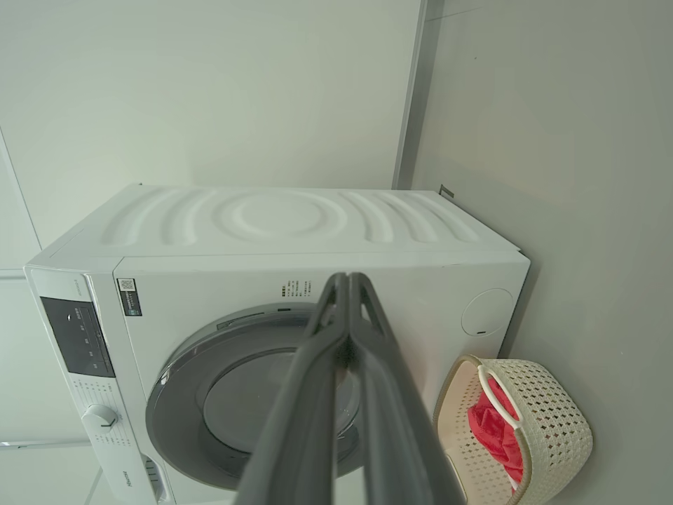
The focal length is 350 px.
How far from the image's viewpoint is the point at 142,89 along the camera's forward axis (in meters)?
0.621

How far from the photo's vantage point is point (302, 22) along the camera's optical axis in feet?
2.025

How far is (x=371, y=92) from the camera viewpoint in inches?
27.77

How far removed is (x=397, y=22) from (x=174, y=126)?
48.4 centimetres

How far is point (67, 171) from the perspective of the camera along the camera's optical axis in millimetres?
688

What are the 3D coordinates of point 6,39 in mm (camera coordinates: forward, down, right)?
(554, -368, -570)

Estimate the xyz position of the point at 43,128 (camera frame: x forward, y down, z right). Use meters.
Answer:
(0.642, -0.242, -0.568)

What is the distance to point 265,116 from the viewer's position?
67.3 centimetres

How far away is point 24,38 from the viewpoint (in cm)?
55.7

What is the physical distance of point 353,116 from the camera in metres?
0.705

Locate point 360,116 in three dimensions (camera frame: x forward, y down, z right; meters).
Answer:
(0.708, -0.280, 0.048)

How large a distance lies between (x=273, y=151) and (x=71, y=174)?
1.376ft

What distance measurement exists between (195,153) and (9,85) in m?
0.352

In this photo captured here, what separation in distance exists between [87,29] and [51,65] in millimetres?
99

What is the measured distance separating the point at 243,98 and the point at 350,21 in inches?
9.78

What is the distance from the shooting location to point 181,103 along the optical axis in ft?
2.121

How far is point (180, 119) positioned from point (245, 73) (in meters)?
0.157

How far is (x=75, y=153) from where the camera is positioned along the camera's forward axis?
673 millimetres
